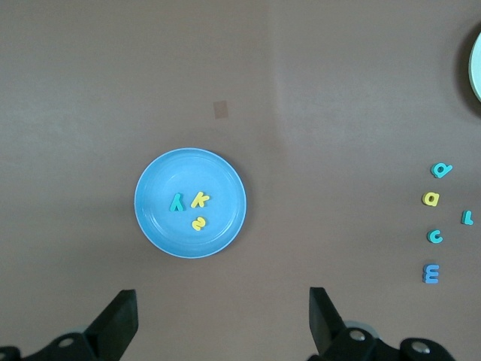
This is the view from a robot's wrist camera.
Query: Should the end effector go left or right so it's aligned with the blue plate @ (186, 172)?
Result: left
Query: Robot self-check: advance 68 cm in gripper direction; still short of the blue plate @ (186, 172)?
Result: No.
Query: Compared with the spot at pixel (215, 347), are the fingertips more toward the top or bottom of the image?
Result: Top.
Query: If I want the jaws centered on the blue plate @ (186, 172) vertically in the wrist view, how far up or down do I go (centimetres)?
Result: up: 5.0
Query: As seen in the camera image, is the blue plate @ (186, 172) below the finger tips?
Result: No.
